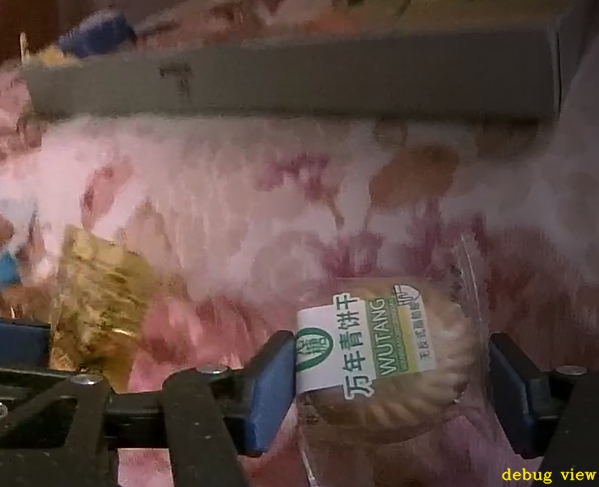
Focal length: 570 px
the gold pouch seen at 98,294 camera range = 19 cm
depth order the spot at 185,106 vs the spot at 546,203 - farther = The spot at 185,106
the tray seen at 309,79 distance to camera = 24 cm
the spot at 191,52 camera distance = 26 cm
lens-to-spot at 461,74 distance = 20 cm
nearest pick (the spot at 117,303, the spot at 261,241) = The spot at 117,303
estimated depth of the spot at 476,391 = 13 cm
